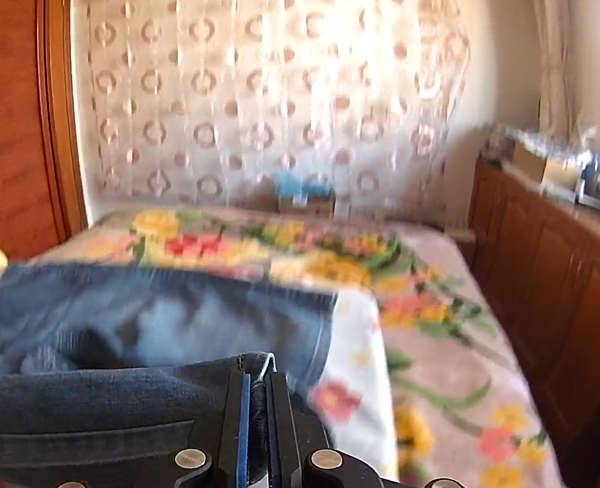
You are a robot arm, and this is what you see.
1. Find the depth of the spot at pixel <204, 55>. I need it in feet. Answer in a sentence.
Its depth is about 6.6 feet.
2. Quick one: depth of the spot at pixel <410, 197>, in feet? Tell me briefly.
Somewhere near 7.0 feet.
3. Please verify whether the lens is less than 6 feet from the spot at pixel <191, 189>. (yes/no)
no
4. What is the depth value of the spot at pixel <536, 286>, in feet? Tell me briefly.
Around 4.6 feet.
